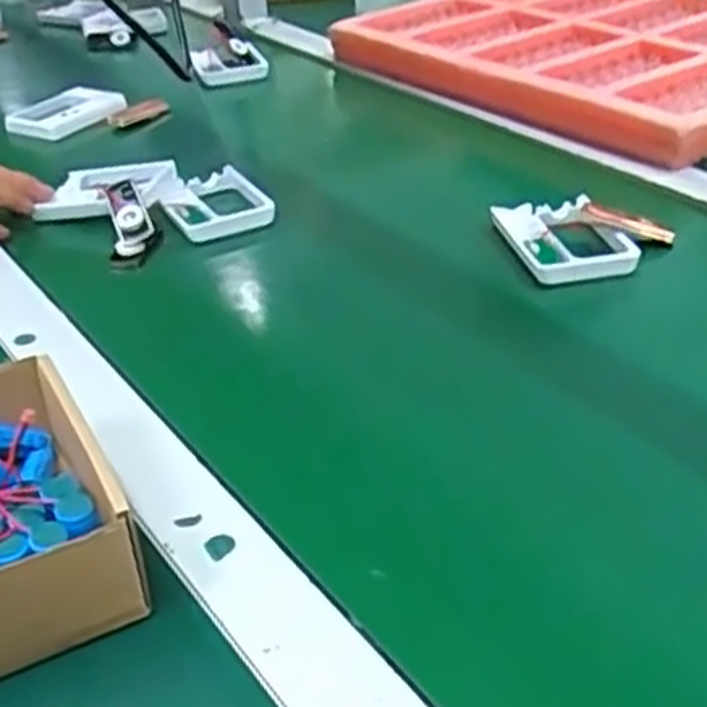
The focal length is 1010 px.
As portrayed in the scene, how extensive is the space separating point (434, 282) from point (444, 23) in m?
0.417

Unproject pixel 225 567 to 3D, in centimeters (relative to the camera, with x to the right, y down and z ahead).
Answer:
(-5.4, 9.1, 42.7)

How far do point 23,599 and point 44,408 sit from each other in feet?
0.434

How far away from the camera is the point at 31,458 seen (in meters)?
0.457

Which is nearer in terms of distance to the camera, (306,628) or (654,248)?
(306,628)

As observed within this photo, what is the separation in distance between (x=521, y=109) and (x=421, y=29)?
253mm

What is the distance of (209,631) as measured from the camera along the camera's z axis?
39.1 cm

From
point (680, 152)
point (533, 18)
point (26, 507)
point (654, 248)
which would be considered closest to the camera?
point (26, 507)

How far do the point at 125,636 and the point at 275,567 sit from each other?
6.6 centimetres

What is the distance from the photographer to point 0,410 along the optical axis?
0.466m

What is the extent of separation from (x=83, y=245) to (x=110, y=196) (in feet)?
0.131

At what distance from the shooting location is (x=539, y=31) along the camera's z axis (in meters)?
0.964

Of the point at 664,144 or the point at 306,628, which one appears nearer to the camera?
the point at 306,628

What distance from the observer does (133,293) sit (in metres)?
0.688

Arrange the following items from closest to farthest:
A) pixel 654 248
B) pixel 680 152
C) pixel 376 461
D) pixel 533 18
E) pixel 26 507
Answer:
1. pixel 26 507
2. pixel 654 248
3. pixel 680 152
4. pixel 376 461
5. pixel 533 18

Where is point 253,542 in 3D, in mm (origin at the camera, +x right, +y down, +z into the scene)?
(-43, 82, 434)

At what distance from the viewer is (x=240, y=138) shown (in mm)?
1075

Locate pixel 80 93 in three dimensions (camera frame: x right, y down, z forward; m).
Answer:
(-0.266, -0.253, 0.976)

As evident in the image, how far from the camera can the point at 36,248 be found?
28.24 inches

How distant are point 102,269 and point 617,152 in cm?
39.8

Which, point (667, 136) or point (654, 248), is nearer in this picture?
point (654, 248)

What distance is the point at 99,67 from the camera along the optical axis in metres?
1.144

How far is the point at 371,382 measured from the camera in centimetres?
77.9
